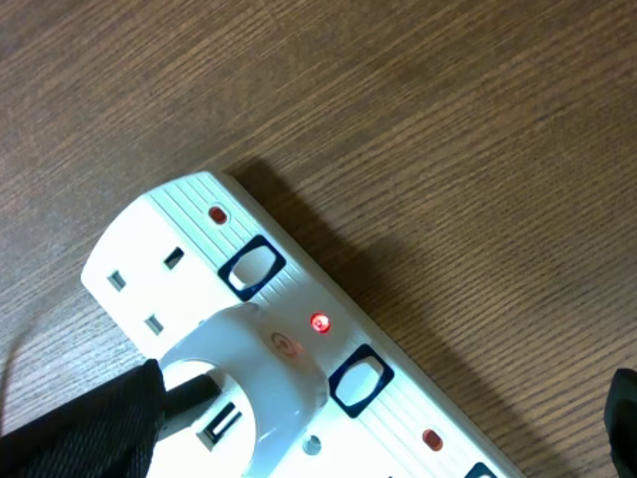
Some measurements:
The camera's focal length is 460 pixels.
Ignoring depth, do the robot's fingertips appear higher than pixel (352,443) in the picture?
yes

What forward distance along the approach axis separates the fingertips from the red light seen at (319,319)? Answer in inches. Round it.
2

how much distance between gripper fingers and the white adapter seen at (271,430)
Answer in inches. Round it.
2

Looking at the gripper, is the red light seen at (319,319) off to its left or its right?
left

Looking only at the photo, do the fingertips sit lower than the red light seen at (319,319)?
yes

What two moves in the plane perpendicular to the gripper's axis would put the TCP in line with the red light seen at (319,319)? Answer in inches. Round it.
left: 1 and down: 1

